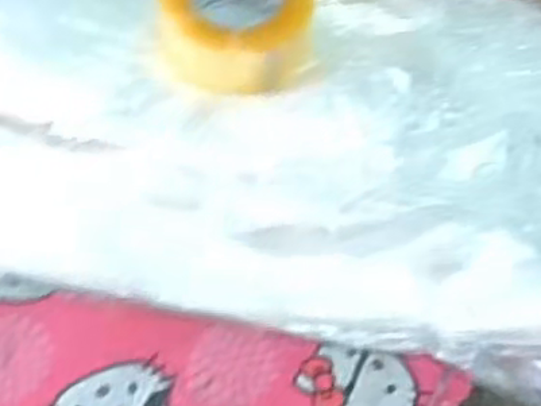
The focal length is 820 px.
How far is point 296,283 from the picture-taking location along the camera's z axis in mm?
600

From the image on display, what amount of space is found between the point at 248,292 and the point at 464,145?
196 millimetres

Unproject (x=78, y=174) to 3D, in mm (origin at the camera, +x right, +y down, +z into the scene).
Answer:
(-151, -22, 653)

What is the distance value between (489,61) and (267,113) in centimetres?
18.9

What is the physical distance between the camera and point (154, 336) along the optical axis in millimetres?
586

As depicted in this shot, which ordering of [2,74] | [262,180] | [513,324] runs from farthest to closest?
[2,74], [262,180], [513,324]

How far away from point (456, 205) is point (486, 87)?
0.397ft

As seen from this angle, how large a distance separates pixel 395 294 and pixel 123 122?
26.2 centimetres

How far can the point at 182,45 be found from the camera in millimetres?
697

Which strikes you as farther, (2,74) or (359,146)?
(2,74)

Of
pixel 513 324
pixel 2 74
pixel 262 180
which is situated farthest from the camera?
pixel 2 74

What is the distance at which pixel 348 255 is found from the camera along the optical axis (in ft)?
1.971

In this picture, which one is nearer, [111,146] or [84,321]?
[84,321]

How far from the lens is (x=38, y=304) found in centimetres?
59.6

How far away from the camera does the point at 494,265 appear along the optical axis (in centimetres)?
58.0

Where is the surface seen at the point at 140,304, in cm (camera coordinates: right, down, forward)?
(-9.4, 7.4, 59.7)

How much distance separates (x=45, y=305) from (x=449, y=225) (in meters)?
0.299

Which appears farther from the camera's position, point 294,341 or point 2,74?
point 2,74

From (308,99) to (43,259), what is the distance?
0.797ft

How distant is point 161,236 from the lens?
2.027ft

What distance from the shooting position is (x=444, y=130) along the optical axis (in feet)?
2.071

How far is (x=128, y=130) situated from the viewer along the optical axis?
0.671 metres

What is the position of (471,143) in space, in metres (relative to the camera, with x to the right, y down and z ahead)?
(0.151, -0.044, 0.622)
